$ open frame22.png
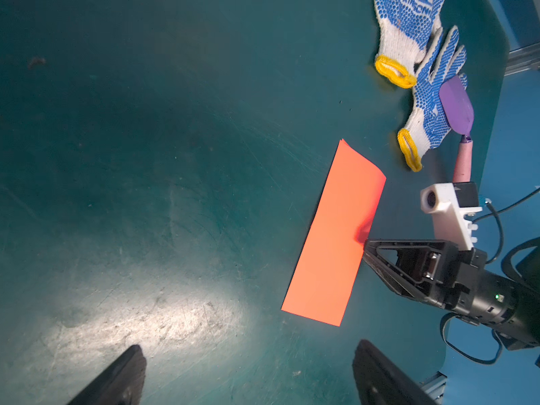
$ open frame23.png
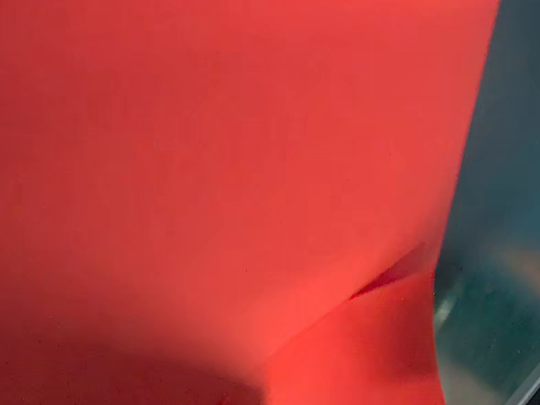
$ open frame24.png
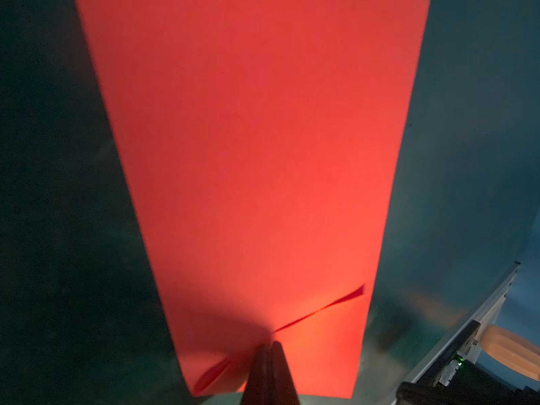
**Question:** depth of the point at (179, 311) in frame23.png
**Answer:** 7.2 cm.

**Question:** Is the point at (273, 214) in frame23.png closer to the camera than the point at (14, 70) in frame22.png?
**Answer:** Yep.

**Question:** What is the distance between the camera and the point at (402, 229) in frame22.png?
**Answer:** 39.3 cm.

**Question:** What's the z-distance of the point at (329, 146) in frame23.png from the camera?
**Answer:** 7.6 cm.

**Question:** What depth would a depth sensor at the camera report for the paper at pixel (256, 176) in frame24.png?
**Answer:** 6.4 cm.

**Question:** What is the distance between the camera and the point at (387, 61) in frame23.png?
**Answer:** 7.4 cm.

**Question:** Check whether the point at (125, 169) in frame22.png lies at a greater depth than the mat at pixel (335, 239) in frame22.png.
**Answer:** Nope.

